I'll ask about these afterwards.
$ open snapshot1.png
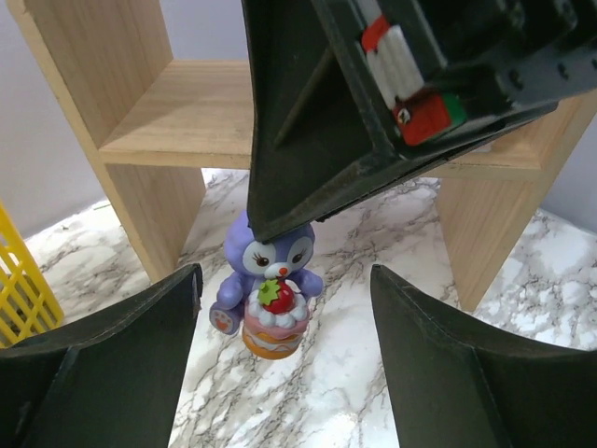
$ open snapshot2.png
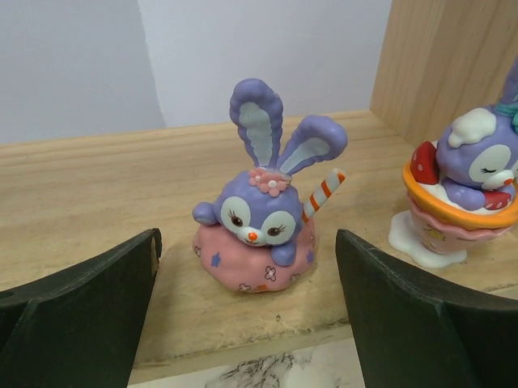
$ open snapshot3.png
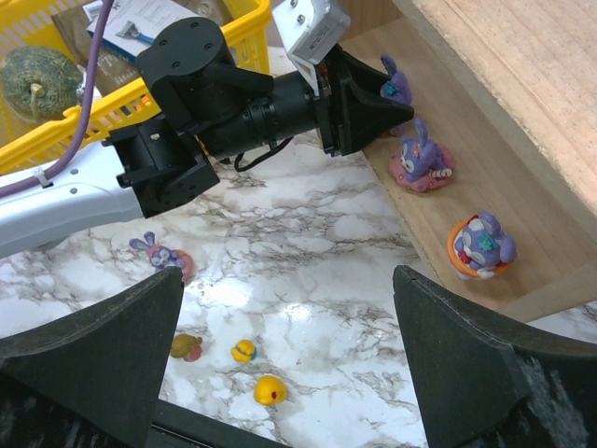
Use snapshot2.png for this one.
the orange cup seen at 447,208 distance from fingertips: 8cm
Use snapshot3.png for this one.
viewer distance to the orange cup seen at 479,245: 28cm
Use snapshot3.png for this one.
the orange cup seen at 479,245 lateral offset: right 14cm
